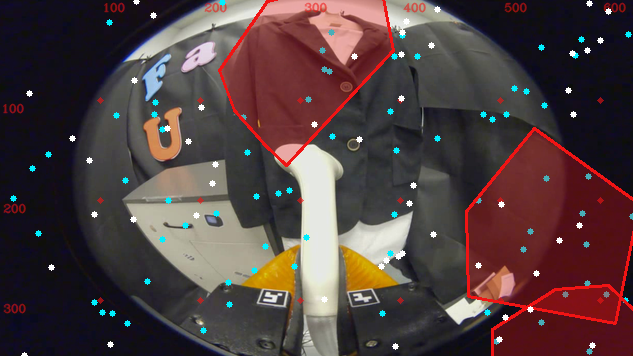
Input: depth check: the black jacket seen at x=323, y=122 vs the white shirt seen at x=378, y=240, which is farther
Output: the white shirt
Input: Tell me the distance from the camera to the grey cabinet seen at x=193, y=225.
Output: 313 mm
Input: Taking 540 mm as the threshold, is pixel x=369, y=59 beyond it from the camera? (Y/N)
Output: N
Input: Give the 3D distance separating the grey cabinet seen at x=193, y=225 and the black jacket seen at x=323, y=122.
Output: 406 mm
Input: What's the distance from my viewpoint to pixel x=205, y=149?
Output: 655 mm
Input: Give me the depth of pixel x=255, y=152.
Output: 273 mm
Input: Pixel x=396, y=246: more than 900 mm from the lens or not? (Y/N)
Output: N
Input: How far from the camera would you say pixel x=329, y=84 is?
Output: 256 mm
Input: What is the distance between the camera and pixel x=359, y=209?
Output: 324 mm
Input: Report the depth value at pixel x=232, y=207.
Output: 303 mm
